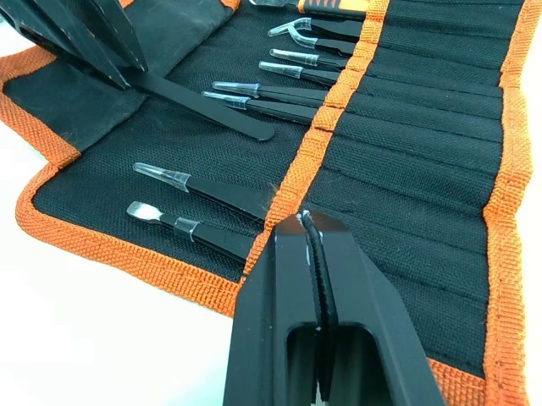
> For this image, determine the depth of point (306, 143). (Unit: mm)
Depth: 129 millimetres.
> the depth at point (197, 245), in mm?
110 millimetres, roughly.
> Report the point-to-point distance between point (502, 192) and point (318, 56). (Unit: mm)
Straight line: 102 millimetres.
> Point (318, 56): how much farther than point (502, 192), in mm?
Close to 56 millimetres.
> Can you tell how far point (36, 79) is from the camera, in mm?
The camera is 158 millimetres from point (36, 79).
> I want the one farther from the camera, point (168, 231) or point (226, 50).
That would be point (226, 50).
